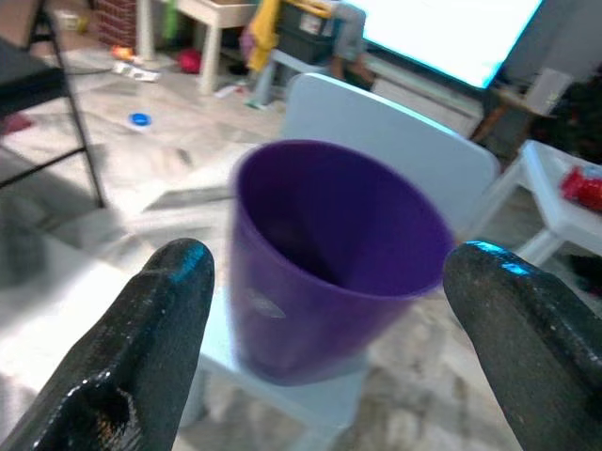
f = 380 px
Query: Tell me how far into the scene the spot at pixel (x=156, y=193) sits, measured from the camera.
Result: It's 1.238 metres away.
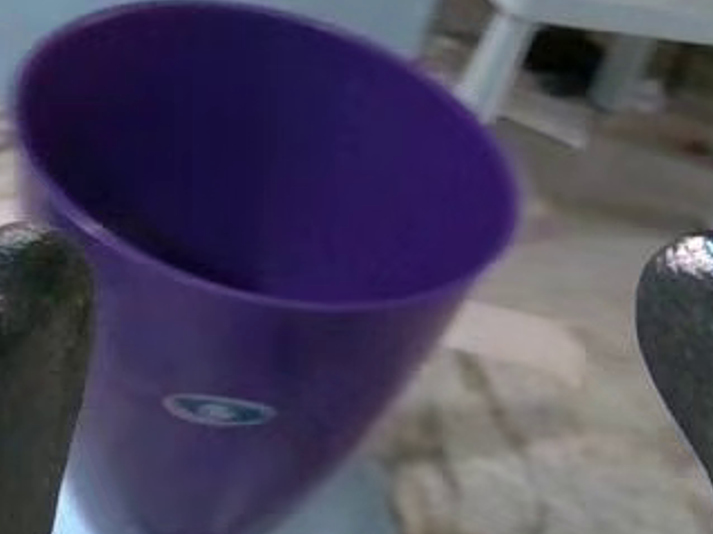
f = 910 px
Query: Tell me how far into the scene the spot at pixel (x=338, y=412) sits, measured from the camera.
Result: It's 0.474 metres away.
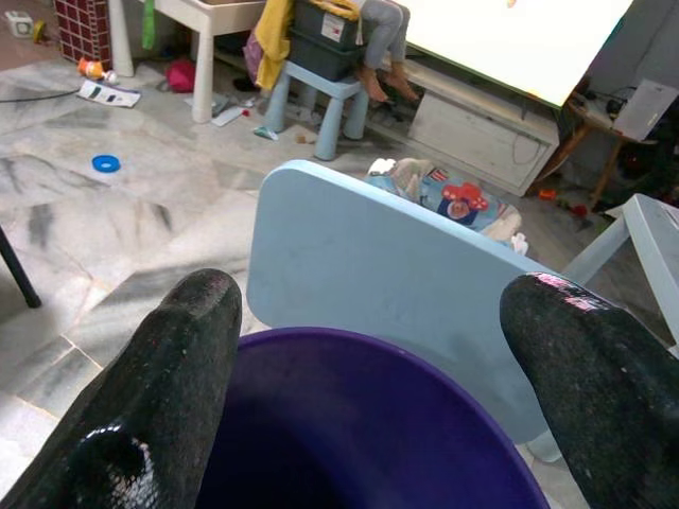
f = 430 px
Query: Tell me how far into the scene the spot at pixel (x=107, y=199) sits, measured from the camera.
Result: It's 1.181 metres away.
